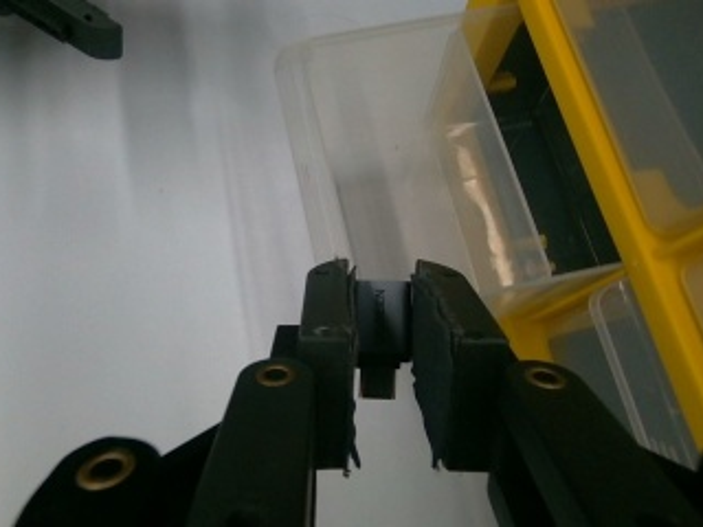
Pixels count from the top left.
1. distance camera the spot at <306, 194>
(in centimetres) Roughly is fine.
Its depth is about 18 cm.
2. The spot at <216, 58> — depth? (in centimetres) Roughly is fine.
It's roughly 31 cm from the lens.
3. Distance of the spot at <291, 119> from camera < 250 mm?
Yes.
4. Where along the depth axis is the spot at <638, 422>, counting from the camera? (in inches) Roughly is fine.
It's about 6 in away.
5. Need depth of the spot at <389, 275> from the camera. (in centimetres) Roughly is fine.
Close to 27 cm.
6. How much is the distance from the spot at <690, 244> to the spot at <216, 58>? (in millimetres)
It's about 288 mm.
